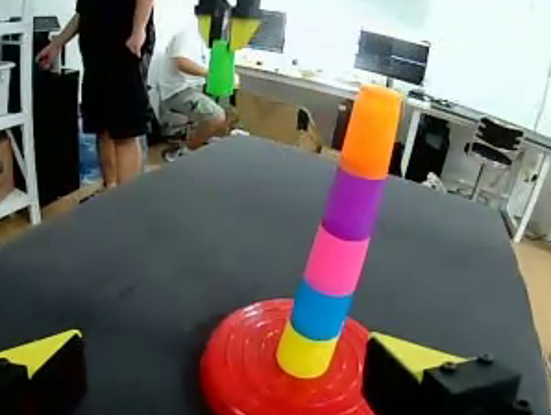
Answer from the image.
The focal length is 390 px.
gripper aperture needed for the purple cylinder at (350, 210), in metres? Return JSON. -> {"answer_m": 0.032}
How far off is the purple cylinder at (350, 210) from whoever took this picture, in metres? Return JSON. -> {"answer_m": 0.236}
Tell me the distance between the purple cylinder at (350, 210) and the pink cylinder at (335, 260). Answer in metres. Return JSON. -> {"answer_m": 0.037}
